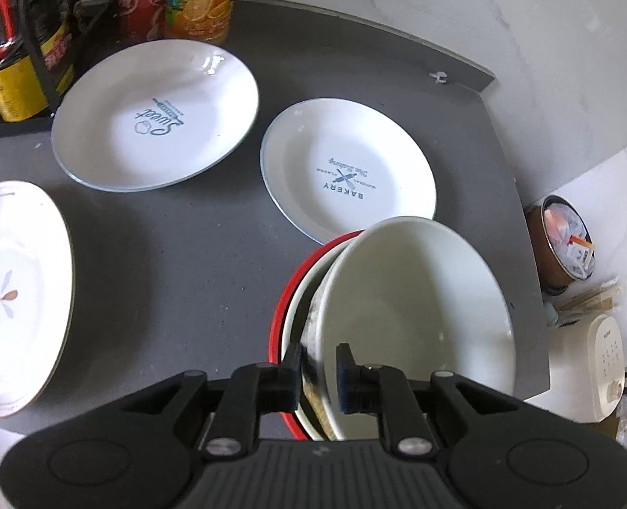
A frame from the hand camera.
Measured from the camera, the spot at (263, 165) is 276 mm away.
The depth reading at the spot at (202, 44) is 297 mm.
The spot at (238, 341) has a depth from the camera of 252 mm.
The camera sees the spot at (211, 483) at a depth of 45 mm.
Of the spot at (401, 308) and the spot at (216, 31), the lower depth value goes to the spot at (401, 308).
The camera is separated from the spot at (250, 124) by 277 mm.
